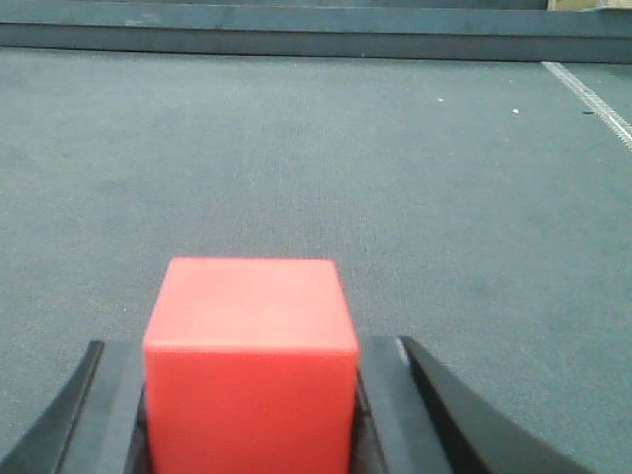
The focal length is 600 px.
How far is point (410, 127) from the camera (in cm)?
73.7
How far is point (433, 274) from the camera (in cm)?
48.3
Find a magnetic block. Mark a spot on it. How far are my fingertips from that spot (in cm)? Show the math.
Where the fingertips would meet: pixel (243, 366), depth ≈ 12.0 cm
Magnetic block: pixel (252, 383), depth ≈ 10.0 cm
Forward = object depth - fingertip depth = 10.0 - 12.0 = -2.0 cm
Right of the fingertips ≈ 0.1 cm
Down from the fingertips ≈ -0.2 cm
Straight-line distance = sqrt(forward^2 + right^2 + down^2) = sqrt((-2.0)^2 + 0.1^2 + (-0.2)^2) = 2.0 cm
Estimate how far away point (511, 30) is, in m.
0.914
